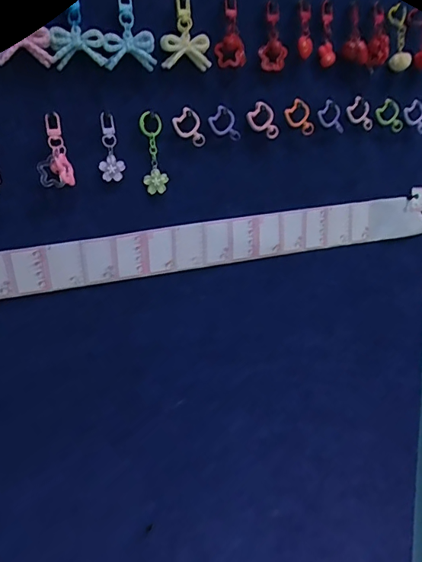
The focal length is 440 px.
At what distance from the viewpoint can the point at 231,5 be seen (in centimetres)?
42.5

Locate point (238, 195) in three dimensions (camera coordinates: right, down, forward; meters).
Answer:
(0.031, -0.095, 0.484)

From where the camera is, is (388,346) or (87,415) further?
(388,346)

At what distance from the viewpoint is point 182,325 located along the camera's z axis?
0.493 metres

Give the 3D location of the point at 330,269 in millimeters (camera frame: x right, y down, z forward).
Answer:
(152, -15, 556)

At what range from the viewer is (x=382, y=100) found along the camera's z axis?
500 mm

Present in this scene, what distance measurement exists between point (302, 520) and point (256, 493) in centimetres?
9.7

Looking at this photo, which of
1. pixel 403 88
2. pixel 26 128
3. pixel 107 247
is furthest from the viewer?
pixel 403 88

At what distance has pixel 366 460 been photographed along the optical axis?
64.2 cm

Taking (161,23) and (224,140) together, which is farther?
(224,140)

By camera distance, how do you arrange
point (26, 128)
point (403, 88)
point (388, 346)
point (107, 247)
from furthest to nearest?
point (388, 346), point (403, 88), point (107, 247), point (26, 128)

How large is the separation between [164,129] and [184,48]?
3.01 inches

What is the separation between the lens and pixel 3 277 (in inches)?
16.08

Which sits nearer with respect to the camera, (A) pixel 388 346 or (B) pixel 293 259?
(B) pixel 293 259

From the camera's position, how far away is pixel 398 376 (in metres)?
0.619

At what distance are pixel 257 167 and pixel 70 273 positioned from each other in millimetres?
230

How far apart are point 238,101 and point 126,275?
215 millimetres

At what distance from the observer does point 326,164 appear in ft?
1.679

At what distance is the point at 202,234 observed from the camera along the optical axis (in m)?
0.472

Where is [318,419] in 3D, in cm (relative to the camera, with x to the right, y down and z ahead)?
(14.7, 18.8, 59.4)

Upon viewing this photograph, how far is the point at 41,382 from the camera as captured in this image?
0.450 metres

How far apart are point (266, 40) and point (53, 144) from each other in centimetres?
23.6

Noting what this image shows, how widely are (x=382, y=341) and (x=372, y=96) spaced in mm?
313
